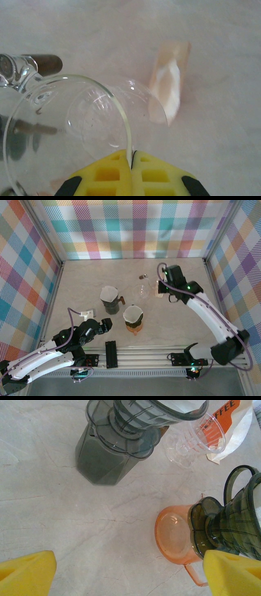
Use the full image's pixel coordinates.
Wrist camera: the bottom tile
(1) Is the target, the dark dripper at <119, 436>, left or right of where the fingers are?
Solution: Left.
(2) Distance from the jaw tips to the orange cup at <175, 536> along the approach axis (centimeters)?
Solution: 15.4 centimeters.
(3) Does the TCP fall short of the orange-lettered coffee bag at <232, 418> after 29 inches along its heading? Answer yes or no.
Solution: No.
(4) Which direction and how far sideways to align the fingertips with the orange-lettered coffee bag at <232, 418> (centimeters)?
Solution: Right: 25.0 centimeters.
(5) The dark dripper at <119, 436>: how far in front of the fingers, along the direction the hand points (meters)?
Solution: 0.125 meters.
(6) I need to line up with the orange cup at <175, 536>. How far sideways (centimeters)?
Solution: Right: 8.3 centimeters.
